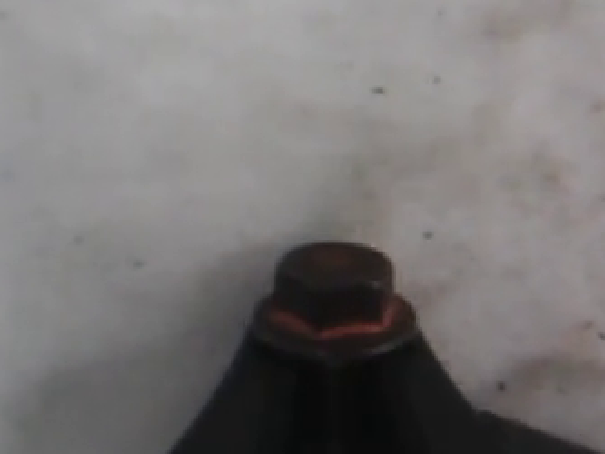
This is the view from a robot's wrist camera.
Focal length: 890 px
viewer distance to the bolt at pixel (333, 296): 108mm
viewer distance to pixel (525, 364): 132mm
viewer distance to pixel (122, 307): 117mm
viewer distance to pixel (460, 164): 122mm
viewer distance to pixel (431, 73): 118mm
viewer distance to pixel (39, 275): 114mm
